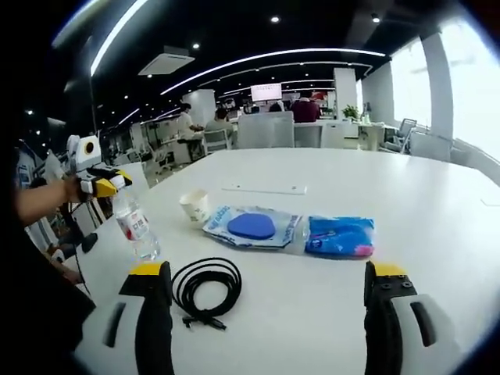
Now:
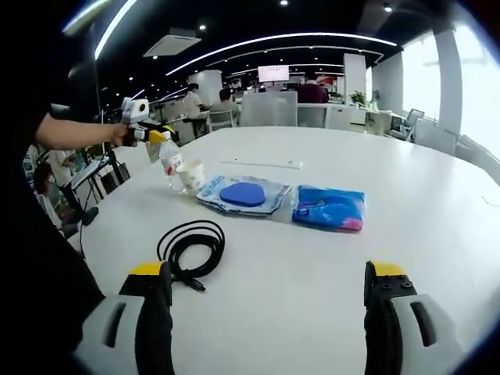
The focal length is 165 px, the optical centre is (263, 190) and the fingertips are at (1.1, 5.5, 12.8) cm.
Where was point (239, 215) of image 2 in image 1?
[250, 249]
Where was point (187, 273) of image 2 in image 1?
[206, 313]
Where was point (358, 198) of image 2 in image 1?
[368, 225]
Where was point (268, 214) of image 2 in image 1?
[280, 247]
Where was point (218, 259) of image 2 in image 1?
[236, 297]
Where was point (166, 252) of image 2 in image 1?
[179, 290]
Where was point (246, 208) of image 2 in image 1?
[257, 242]
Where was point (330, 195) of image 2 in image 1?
[340, 225]
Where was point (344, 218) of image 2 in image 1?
[356, 245]
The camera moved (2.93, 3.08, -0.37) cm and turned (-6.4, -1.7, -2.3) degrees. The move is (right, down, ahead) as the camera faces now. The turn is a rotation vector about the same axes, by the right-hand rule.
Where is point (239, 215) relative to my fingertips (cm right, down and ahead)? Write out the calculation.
Match in image 1: (250, 249)
Lens distortion: small
Without the rotation = (250, 249) rotated by (6.4, 1.7, 2.3) degrees = (253, 228)
Parallax in x = 253 - 239 = 14 px
Pixels from centre = 253 - 263 = -10 px
Depth = (focal length · move right - pixels from centre · move ahead) / parallax = (165 · 2.93 - (-10) · (-0.37)) / 14 = (483.45 - 3.7) / 14 = 479.75 / 14 = 34.3 cm
Right of the camera = (x - centre x) · depth / focal length = (239 - 263) · 34.3 / 165 = -5.0 cm
Down from the camera = (y - centre y) · depth / focal length = (215 - 190) · 34.3 / 165 = 5.2 cm
Offset = (right, down, depth) - fingertips = (-5.0, 5.2, 34.3) - (1.1, 5.5, 12.8) = (-6.1, -0.3, 21.5) cm
Between the fingers? no
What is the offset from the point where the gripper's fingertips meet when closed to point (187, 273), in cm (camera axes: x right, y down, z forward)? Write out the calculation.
Match in image 1: (206, 313)
Lens distortion: too large to triangulate
Estimated depth ≈ 21.1 cm
Right of the camera ≈ -11.6 cm
Down from the camera ≈ 12.8 cm
Offset = (right, down, depth) - fingertips = (-11.6, 12.8, 21.1) - (1.1, 5.5, 12.8) = (-12.7, 7.3, 8.3) cm
Between the fingers? no
